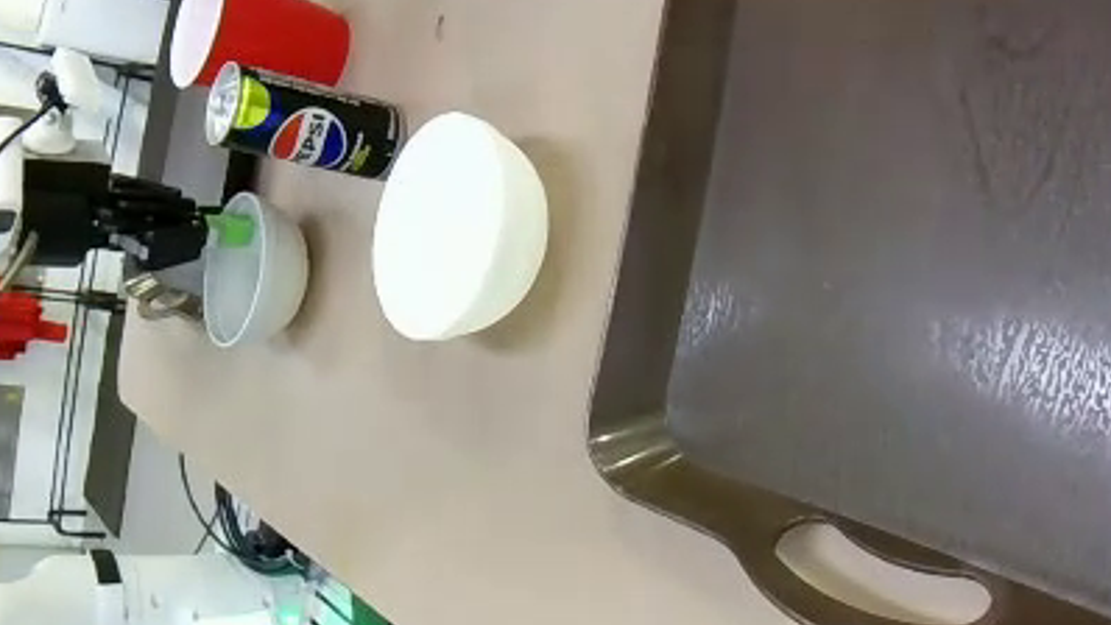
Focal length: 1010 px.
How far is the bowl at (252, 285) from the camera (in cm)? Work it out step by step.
True size ≈ 10.3 cm
Opposite edges: (256, 196), (256, 341)
Size in the image = 341 - 196 = 145 px
Distance = focal length · true size / size in the image = 1010 · 10.3 / 145 = 71.7 cm
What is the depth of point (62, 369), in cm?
419.8
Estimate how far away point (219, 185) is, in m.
0.83
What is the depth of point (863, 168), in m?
0.33
